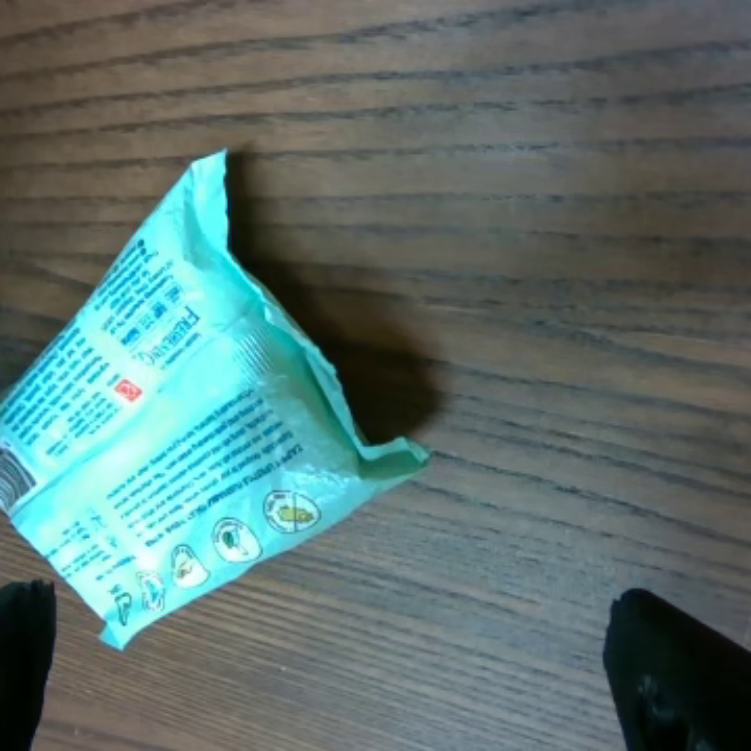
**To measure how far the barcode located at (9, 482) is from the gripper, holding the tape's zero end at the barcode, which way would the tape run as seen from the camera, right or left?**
right

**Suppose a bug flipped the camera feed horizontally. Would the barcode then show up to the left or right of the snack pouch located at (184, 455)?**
right

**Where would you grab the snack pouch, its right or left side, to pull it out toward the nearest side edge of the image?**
left

